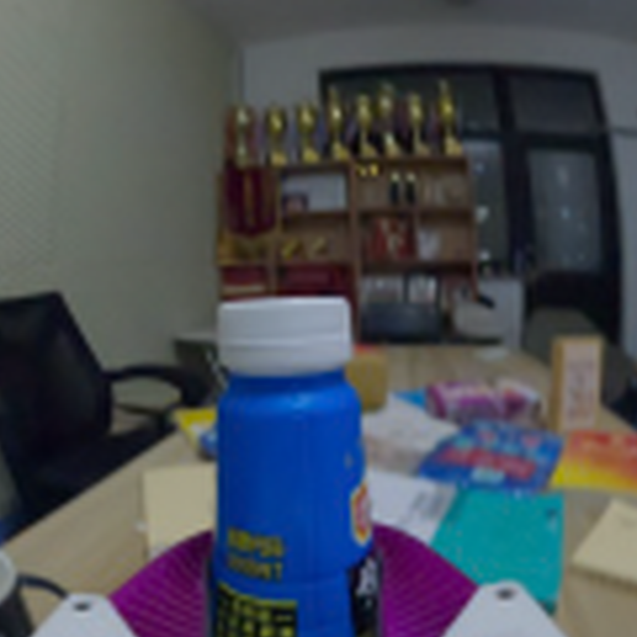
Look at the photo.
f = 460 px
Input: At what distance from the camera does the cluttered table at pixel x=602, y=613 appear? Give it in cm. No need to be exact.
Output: 25 centimetres
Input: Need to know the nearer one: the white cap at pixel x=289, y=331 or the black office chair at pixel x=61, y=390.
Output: the white cap
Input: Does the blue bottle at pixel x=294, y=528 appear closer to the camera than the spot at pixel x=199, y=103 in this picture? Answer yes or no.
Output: yes
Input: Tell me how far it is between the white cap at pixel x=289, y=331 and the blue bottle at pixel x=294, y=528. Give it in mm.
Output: 44 millimetres
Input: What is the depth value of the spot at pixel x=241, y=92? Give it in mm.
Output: 3548 millimetres
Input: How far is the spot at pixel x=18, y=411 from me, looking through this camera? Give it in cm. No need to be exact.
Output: 115 centimetres
